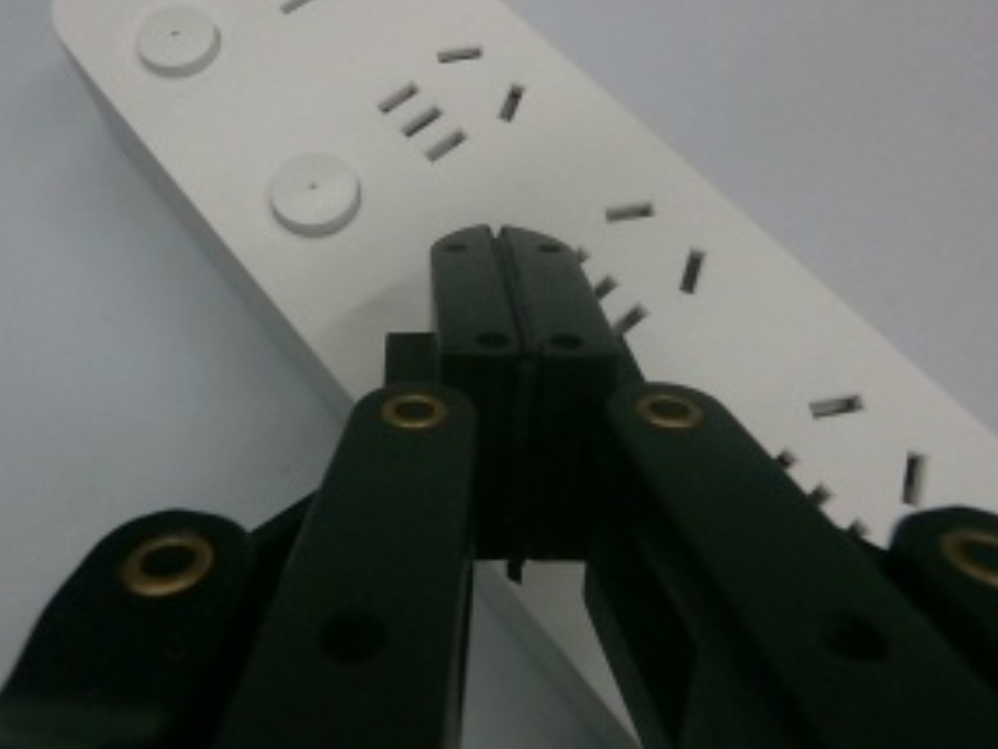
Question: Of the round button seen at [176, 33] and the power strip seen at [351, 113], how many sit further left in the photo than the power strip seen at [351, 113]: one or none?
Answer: One

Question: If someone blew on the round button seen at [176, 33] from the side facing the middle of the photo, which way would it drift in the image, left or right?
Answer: Left

